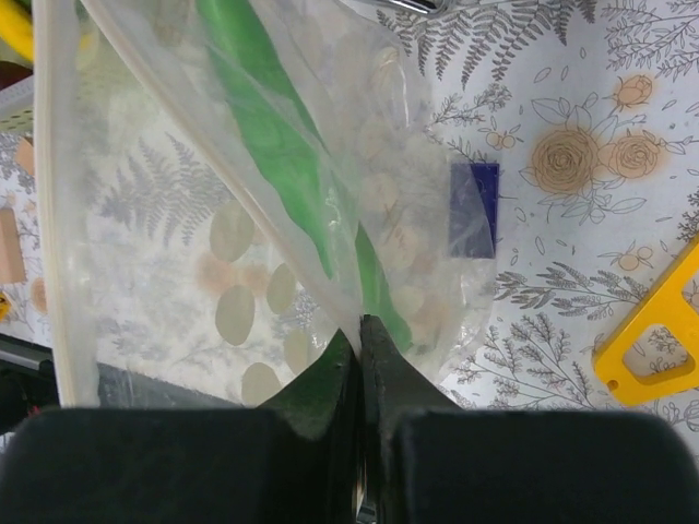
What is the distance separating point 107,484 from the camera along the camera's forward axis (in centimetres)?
3.1

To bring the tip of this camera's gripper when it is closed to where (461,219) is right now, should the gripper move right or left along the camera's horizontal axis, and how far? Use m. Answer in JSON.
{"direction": "right", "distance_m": 0.073}

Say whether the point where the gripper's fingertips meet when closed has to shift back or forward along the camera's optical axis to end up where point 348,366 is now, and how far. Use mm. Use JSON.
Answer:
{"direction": "back", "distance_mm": 47}

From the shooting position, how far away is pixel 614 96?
0.289 metres

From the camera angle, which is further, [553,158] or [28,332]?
[28,332]

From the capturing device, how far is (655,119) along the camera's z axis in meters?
0.282

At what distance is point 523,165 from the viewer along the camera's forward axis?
12.34 inches

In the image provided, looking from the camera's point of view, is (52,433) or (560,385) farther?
(560,385)

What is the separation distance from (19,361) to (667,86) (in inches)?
25.15

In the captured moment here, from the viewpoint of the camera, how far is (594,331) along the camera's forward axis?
311mm

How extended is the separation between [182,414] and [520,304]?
12.59 inches

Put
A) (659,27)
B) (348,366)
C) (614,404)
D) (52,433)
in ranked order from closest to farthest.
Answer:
1. (52,433)
2. (348,366)
3. (659,27)
4. (614,404)

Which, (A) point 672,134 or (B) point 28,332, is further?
(B) point 28,332

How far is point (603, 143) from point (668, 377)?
0.154 meters

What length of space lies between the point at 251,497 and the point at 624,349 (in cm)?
32.3

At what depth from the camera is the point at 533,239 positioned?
0.317 meters

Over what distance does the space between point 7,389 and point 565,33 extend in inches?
23.57

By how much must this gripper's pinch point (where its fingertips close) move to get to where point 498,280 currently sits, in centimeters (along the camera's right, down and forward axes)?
(10.1, -0.7, 18.0)

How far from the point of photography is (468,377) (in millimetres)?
346

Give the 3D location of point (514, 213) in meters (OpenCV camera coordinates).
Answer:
(0.113, -0.033, 0.319)

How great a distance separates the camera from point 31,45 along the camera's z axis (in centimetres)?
41.1

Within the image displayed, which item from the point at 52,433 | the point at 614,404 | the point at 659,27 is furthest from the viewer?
the point at 614,404

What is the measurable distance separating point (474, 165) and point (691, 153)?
0.426ft

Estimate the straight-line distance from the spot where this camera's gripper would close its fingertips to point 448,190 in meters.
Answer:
0.197

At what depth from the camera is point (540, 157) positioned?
0.309m

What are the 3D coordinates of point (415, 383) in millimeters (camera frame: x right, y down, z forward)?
(13, 24, 91)

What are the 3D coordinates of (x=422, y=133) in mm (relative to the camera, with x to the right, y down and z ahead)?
(51, -89, 328)
